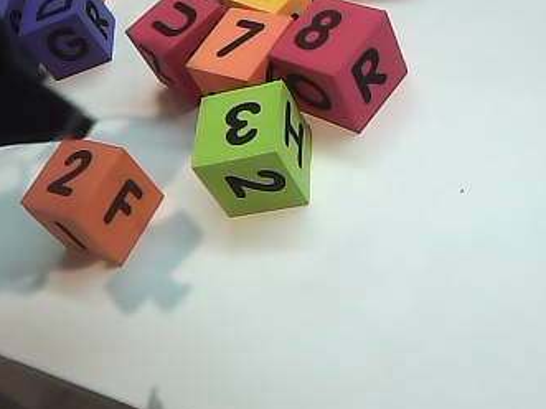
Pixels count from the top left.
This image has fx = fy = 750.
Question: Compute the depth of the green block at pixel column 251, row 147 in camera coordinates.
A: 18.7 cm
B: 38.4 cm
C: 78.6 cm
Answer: B

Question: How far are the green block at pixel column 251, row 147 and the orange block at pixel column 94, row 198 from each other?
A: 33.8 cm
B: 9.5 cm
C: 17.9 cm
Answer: B

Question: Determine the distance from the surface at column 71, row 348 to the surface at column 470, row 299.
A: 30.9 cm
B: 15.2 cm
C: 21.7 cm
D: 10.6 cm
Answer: C

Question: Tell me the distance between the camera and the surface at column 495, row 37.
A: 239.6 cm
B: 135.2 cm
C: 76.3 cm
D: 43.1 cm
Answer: D

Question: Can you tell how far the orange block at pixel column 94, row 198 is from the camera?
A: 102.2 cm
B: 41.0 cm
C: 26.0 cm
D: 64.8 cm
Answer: B

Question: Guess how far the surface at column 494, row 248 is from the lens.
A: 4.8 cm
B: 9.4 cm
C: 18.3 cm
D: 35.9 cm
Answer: D

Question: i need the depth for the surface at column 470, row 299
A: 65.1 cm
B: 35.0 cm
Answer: B

